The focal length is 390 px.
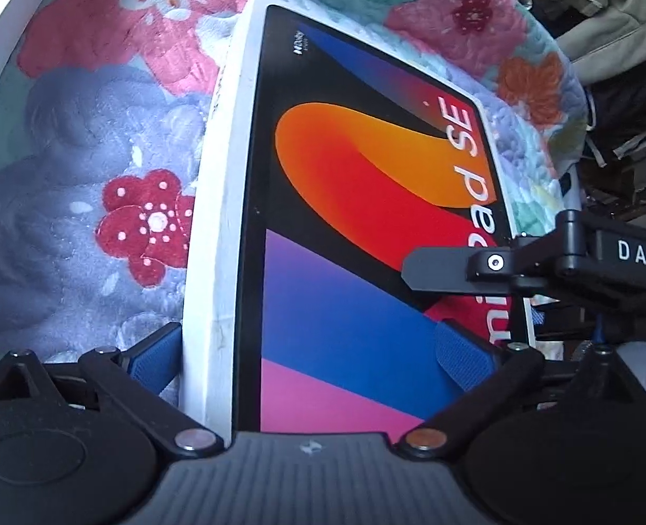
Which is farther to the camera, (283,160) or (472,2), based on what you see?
(472,2)

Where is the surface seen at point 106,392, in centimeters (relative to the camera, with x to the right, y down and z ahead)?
(-4.7, 3.0, 7.4)

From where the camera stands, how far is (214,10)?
7.52 inches

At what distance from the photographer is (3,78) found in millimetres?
113

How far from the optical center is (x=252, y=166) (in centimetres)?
13.7

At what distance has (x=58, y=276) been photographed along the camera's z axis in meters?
0.120

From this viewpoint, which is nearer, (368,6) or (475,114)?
(475,114)

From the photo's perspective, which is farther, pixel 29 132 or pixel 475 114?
pixel 475 114

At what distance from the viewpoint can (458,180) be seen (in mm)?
190

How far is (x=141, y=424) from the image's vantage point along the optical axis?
2.61 inches

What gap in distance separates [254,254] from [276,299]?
0.056 ft

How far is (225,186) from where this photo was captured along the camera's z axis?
13.1 centimetres

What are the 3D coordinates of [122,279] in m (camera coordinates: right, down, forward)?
(-0.076, 0.008, 0.135)

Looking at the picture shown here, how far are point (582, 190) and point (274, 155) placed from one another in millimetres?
1836

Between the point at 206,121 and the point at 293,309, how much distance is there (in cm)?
10.4

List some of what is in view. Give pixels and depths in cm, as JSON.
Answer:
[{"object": "floral quilt", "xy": [83, 203], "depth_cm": 13.2}, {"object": "flat white tablet box", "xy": [357, 203], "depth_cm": 15.6}]

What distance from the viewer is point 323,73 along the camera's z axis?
0.544ft

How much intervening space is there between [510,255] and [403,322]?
0.049 metres
